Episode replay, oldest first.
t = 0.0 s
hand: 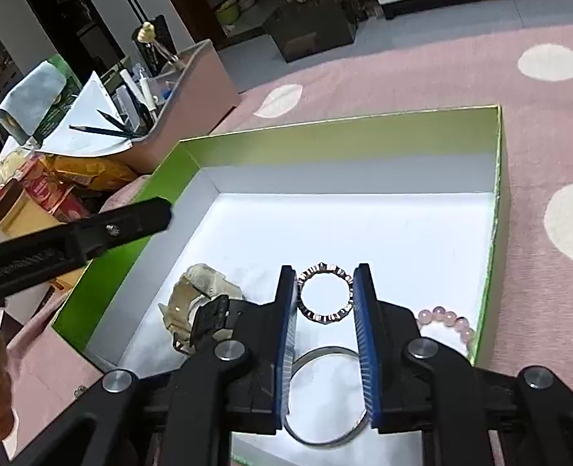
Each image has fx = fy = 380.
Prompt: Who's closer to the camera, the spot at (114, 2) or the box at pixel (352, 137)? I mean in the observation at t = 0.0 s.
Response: the box at pixel (352, 137)

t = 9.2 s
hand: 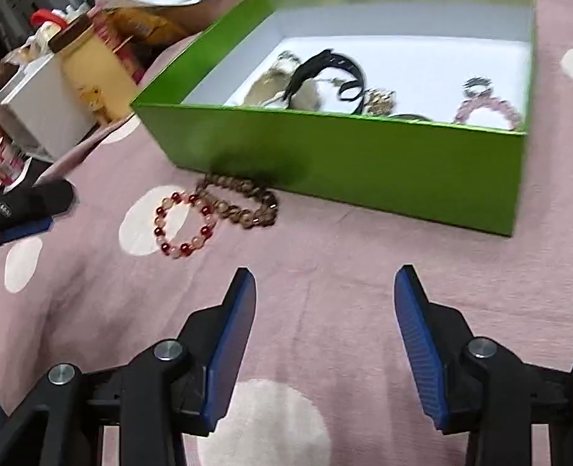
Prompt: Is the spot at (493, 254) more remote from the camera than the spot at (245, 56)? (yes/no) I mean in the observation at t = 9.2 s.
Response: no

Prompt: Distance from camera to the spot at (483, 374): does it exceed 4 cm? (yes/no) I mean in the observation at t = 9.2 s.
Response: yes

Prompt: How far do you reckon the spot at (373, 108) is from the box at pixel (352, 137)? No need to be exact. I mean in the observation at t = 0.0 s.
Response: roughly 14 cm

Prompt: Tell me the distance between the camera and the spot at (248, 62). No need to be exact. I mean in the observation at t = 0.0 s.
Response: roughly 204 cm

